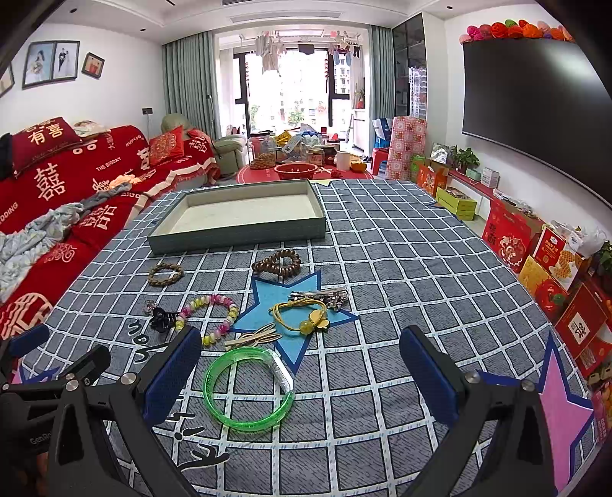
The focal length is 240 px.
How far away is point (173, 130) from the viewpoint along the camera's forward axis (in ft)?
6.024

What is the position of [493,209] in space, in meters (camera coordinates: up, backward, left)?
(0.364, -1.206, -1.368)

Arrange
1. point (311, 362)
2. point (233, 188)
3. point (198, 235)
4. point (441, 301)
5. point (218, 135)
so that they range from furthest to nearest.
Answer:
point (218, 135) > point (233, 188) > point (198, 235) > point (441, 301) > point (311, 362)

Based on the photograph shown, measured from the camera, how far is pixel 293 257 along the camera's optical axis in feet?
0.985

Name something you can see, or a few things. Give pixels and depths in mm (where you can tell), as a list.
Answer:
- green bangle (249,388)
- brown coil tie (276,263)
- yellow hair tie (306,315)
- pastel bead bracelet (209,317)
- braided brown bracelet (165,274)
- empty grey-green tray (237,235): 342 mm

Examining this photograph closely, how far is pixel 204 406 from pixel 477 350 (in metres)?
0.262

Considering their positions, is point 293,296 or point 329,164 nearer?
point 293,296

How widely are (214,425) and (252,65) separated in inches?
205.37

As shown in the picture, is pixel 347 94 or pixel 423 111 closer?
pixel 423 111

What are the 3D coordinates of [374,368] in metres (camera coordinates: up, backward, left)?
(-0.093, -0.181, -0.065)

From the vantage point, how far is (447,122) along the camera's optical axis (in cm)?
200.6

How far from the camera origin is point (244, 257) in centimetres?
32.6

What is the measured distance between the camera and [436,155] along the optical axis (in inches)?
87.17

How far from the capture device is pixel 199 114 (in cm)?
273.0

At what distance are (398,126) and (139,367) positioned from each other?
9.444ft

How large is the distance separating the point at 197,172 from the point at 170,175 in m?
0.400

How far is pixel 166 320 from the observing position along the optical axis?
0.701ft

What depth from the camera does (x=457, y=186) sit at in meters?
1.794
